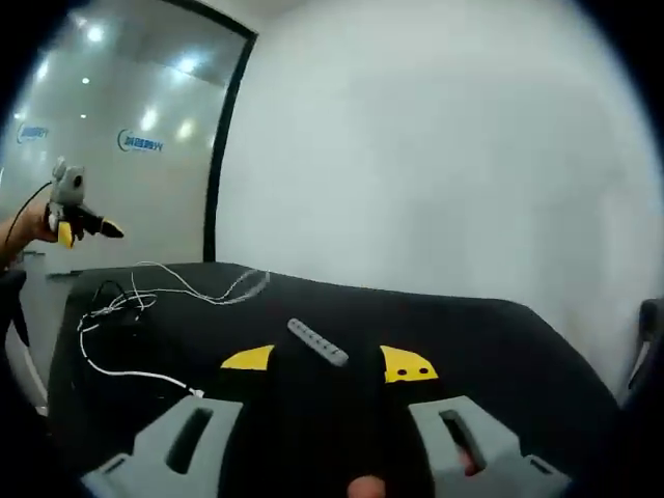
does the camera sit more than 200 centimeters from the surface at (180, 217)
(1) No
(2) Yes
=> (1)
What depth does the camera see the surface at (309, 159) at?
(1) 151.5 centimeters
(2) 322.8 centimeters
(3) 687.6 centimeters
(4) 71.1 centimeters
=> (4)
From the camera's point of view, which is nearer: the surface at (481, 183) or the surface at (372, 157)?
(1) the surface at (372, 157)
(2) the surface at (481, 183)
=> (2)
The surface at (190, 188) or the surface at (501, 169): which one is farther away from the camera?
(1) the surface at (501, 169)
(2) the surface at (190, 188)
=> (2)
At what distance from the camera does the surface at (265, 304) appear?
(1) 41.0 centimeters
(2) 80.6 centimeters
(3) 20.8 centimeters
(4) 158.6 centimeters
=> (1)
